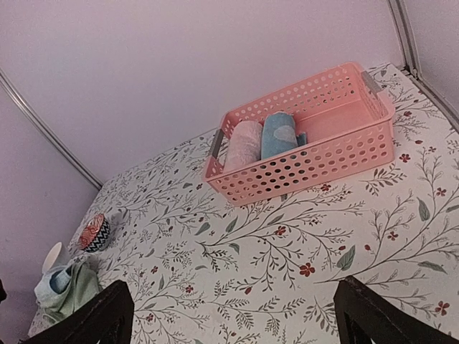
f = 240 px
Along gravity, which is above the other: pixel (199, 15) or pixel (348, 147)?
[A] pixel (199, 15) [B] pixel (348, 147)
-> [A] pixel (199, 15)
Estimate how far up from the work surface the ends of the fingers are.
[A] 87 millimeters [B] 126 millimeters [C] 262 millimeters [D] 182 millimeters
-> [D] 182 millimeters
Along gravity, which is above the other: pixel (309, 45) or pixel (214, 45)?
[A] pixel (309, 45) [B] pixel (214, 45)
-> [B] pixel (214, 45)
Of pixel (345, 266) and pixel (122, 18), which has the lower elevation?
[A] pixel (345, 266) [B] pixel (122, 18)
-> [A] pixel (345, 266)
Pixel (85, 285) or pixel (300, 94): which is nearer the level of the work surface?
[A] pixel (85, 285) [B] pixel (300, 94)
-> [A] pixel (85, 285)
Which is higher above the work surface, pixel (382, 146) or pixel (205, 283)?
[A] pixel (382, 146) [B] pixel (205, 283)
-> [A] pixel (382, 146)
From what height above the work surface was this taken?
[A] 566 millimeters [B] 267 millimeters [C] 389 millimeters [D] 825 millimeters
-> [B] 267 millimeters
